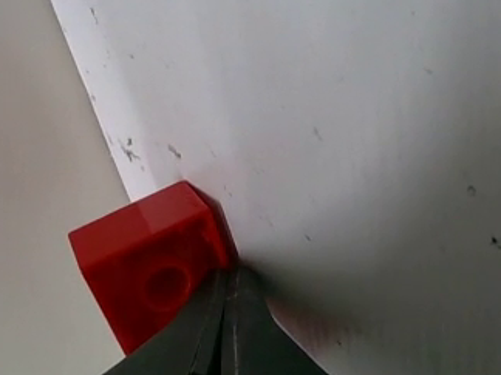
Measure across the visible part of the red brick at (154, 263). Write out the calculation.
Real size ≈ 3.2 cm
Endpoints: (95, 295), (222, 228)
Size in pixels = √((222 - 95)² + (295 - 228)²) = 144 px
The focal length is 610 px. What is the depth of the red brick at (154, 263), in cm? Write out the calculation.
Distance = focal length × real size / size in pixels = 610 × 3.2 / 144 = 13.6 cm
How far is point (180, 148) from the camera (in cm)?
14.6
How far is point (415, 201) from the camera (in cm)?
7.8
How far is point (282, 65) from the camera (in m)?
0.09
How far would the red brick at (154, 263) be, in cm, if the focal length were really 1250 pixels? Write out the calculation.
Distance = focal length × real size / size in pixels = 1250 × 3.2 / 144 = 27.8 cm
